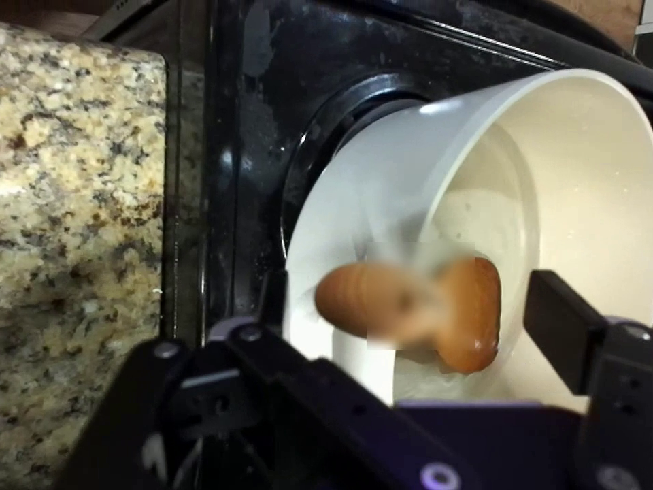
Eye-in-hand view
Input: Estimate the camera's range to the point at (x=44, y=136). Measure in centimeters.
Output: 25.9 cm
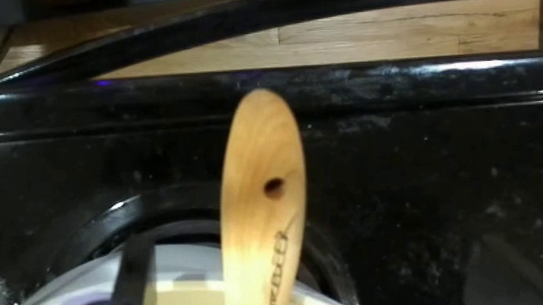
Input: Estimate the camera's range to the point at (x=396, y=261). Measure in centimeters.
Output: 33.4 cm
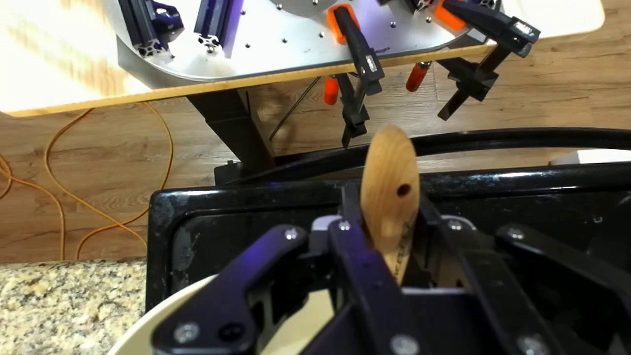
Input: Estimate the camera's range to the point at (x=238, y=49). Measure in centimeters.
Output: 38.5 cm
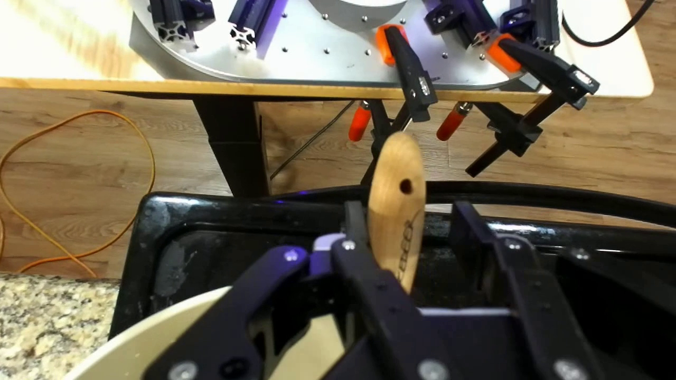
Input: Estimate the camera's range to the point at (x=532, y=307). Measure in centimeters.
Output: 8.9 cm
